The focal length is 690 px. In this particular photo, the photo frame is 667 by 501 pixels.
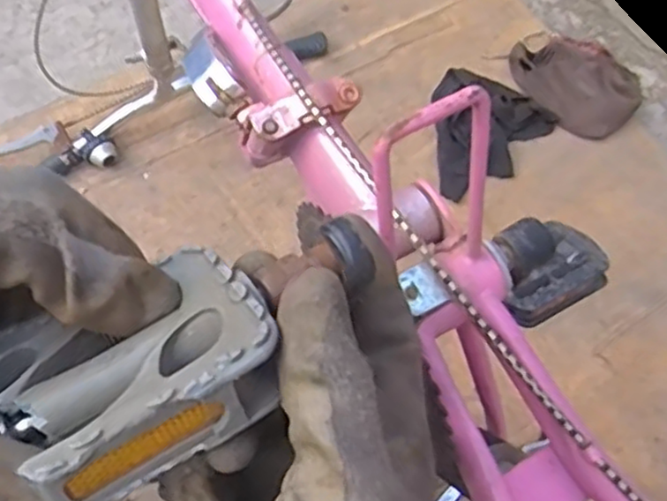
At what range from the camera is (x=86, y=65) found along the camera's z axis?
1091 mm

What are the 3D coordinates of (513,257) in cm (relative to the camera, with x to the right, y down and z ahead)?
(10.0, 0.4, 38.6)

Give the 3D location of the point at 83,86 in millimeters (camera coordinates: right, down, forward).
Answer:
(-379, -248, 1048)

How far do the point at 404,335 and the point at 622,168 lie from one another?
875 millimetres

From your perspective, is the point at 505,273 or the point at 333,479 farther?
the point at 505,273

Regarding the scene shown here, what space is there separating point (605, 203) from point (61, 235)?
938 millimetres

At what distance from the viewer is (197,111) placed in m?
1.018

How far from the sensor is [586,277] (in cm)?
53.0

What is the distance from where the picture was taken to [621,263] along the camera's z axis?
3.176ft

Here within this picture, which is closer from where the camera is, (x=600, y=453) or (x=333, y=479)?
(x=333, y=479)

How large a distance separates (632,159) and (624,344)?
0.935ft

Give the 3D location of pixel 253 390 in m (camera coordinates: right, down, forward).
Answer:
(-0.022, 0.039, 0.195)

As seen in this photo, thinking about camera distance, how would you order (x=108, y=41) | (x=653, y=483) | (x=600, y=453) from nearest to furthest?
(x=600, y=453) → (x=653, y=483) → (x=108, y=41)

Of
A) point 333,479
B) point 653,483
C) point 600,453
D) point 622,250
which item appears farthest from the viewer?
point 622,250

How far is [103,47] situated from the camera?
1.103m

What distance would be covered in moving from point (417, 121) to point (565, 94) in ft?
2.754

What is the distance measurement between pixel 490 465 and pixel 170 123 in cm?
79.1

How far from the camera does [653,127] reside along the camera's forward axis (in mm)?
1092

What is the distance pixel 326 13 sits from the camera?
1.120 m

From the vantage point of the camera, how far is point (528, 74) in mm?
1052

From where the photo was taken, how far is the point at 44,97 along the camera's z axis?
40.89 inches

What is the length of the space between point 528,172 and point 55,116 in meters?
0.696

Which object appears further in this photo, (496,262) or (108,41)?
(108,41)
